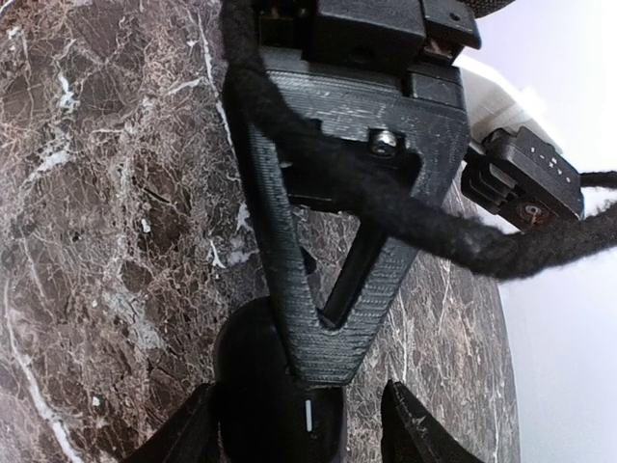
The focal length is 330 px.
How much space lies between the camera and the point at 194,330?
0.553 feet

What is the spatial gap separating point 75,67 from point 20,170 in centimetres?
8.1

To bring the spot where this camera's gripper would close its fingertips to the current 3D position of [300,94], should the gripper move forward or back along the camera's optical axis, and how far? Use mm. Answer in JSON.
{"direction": "back", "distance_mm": 17}

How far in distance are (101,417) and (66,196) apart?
0.368 feet

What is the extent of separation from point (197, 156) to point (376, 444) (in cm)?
25.5

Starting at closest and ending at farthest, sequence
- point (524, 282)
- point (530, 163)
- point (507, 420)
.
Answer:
point (530, 163), point (507, 420), point (524, 282)

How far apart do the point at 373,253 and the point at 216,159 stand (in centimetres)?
16.0

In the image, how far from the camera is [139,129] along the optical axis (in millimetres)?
182

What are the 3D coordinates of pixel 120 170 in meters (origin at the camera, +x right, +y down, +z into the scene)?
(-0.102, -0.035, 0.167)

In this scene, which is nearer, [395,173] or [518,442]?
[395,173]

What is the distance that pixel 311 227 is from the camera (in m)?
0.252

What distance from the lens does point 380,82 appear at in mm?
79

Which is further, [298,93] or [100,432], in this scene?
[100,432]

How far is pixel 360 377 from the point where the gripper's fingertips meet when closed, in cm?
16.1

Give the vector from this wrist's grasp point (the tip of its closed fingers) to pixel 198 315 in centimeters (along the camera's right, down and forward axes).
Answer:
(-5.6, -0.6, 7.9)

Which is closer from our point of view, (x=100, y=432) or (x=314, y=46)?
(x=314, y=46)

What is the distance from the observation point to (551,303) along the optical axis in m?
0.465

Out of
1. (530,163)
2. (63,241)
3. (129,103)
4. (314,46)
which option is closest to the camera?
(314,46)

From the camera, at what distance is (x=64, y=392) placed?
11.4cm

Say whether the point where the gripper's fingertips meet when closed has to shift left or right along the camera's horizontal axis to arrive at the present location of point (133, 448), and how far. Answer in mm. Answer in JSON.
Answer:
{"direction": "left", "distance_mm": 82}

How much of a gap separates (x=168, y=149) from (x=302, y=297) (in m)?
0.155

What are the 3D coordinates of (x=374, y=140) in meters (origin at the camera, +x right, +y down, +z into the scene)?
(0.019, -0.023, 0.079)

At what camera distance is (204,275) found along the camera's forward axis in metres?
0.184

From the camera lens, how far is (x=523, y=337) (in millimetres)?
500

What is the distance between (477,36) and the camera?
0.067m

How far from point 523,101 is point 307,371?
0.381ft

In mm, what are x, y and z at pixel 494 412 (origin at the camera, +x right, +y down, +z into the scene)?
(291, 268, 384)
